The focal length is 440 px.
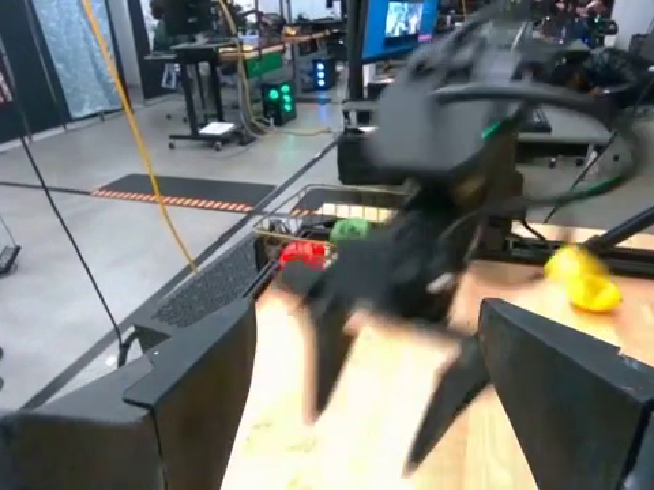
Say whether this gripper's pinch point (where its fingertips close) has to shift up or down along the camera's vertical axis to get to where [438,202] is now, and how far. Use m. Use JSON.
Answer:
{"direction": "up", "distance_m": 0.046}

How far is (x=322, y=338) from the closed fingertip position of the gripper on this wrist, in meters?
0.194

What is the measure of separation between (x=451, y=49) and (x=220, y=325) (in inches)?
8.29

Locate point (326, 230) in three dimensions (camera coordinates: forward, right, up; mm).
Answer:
(906, -1, 29)

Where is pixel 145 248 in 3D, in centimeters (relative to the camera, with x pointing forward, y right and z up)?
(275.5, -113.5, -2.2)

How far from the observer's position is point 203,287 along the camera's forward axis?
1268mm

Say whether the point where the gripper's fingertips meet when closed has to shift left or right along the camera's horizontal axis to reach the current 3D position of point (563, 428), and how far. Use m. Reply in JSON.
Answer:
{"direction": "right", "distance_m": 0.030}

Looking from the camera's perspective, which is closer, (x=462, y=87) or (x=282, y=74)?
(x=462, y=87)

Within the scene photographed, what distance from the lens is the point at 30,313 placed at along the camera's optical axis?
2.210 meters

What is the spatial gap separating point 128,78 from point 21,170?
2410 millimetres

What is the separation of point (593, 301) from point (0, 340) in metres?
2.376

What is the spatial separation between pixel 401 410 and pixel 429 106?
1.313ft

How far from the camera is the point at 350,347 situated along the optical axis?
1.041 feet

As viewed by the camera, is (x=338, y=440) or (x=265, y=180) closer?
(x=338, y=440)

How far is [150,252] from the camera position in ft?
8.908

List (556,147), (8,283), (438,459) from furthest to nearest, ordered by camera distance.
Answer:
(8,283) > (556,147) > (438,459)

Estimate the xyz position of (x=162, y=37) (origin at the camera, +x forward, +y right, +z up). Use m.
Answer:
(4.433, -1.648, 2.085)

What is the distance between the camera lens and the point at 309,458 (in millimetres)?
470

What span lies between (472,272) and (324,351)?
1.791ft

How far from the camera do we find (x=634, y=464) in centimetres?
6.0

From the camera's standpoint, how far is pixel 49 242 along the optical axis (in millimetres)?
2901

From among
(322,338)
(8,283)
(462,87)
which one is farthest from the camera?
(8,283)

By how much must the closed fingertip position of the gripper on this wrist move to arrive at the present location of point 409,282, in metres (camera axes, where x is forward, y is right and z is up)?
(0.125, 0.033, 0.000)

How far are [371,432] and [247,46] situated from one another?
17.155 ft

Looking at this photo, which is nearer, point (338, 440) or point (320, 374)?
point (320, 374)

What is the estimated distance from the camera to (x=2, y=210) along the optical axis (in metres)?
3.436

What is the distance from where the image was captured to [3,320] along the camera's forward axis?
85.19 inches
